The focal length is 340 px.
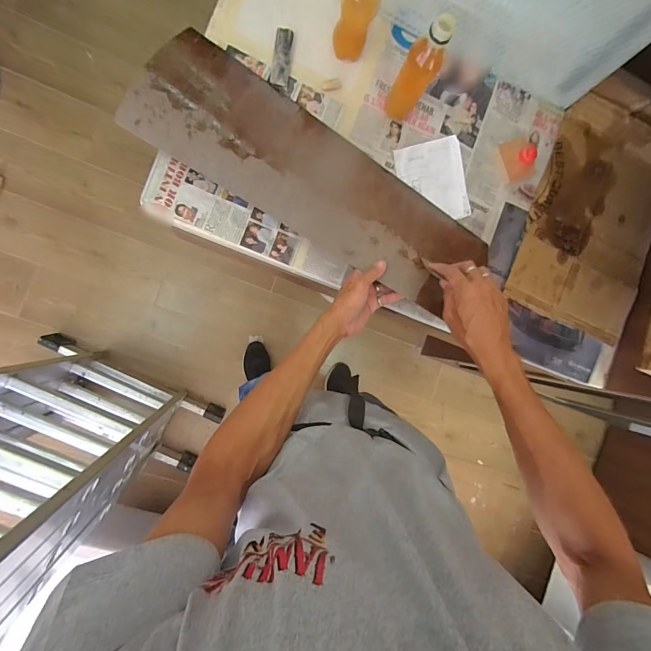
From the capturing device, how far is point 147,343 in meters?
1.30

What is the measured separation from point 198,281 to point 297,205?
921 millimetres

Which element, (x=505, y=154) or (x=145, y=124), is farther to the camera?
(x=505, y=154)

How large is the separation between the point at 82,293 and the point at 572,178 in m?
1.55

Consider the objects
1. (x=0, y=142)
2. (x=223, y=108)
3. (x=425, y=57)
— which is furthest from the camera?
(x=0, y=142)

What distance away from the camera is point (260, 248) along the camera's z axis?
57.3 centimetres

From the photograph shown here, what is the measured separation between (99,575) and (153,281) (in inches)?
50.10

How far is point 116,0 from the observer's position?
1406 millimetres

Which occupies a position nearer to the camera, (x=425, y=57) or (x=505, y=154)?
(x=425, y=57)

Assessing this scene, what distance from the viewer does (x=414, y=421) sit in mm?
1506

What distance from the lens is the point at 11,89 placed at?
1.30 meters

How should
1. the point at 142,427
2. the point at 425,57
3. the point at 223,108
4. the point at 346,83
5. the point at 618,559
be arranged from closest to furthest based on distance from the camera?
1. the point at 618,559
2. the point at 425,57
3. the point at 223,108
4. the point at 346,83
5. the point at 142,427

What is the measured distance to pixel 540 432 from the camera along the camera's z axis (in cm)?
39.0

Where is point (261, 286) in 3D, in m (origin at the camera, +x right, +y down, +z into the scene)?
(-0.255, -0.153, 1.364)

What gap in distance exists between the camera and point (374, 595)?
0.20 meters

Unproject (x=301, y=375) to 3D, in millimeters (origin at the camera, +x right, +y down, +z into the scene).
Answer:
(-32, 66, 457)

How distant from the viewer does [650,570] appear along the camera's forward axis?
1.33m

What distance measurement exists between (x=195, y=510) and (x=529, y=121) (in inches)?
32.51

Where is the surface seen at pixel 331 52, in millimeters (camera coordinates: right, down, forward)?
(10, -465, 584)

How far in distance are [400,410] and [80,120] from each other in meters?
1.72

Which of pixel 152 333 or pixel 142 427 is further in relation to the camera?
pixel 152 333

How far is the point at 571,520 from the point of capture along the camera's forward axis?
1.185 ft

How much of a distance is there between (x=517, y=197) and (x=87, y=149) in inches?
58.70
